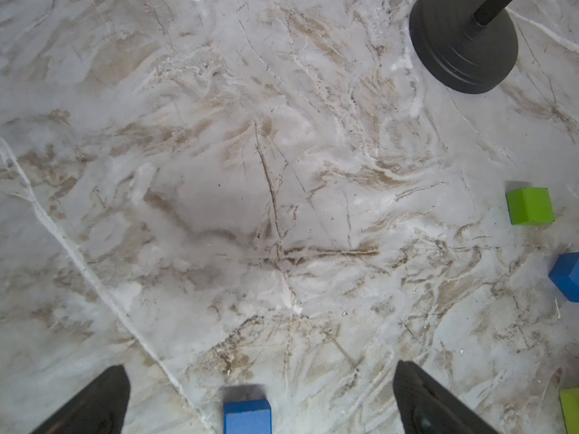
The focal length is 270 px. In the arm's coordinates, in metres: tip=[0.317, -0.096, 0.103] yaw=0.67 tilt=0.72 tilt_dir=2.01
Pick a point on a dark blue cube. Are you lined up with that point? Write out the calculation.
Dark blue cube: pixel (247, 427)
Where the gripper would land if lowered vertically: (233, 342)
Offset right in the picture ≈ 0.009 m
Offset up in the picture ≈ -0.044 m
Picture right, in the arm's axes = (cos(yaw), sin(yaw)) = (cos(0.67), sin(0.67)) = (0.784, 0.621)
Picture up, in the arm's axes = (-sin(yaw), cos(yaw)) = (-0.621, 0.784)
Move = offset right * picture right + offset up * picture up = 0.009 * (0.784, 0.621) + (-0.044) * (-0.621, 0.784) = (0.034, -0.029) m
Target = tip + move = (0.317, -0.096) + (0.034, -0.029) = (0.351, -0.125) m
Distance to move = sqrt(0.034^2 + (-0.029)^2) = 0.045 m
Lined up (within 0.02 m)? 0.045 >= 0.02, so no
